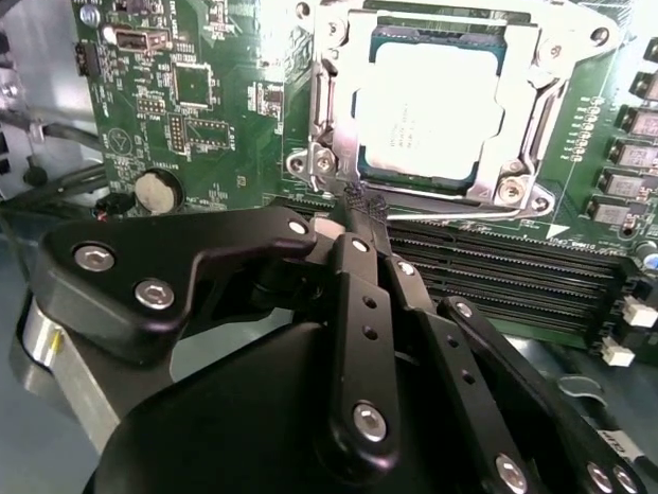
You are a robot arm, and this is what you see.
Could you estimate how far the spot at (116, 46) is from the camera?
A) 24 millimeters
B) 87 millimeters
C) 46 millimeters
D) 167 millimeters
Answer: D
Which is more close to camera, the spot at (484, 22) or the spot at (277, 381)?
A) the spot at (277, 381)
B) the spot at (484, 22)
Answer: A
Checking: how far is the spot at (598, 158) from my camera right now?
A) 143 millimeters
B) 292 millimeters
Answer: A
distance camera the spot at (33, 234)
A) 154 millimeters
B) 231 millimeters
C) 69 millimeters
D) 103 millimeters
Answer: B
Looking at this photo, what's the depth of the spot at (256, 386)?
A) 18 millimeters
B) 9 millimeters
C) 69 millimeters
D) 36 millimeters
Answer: C
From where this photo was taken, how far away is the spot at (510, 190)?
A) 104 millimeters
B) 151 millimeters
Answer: B
